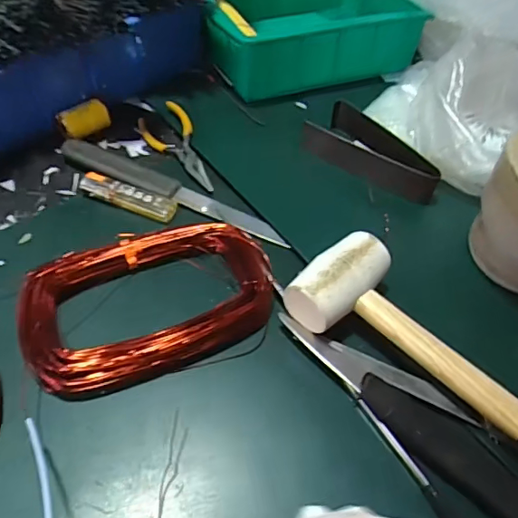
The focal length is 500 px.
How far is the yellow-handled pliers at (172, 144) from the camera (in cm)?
48.3
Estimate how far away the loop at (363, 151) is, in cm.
48.7
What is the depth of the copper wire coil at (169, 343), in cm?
36.8
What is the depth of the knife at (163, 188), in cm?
45.0
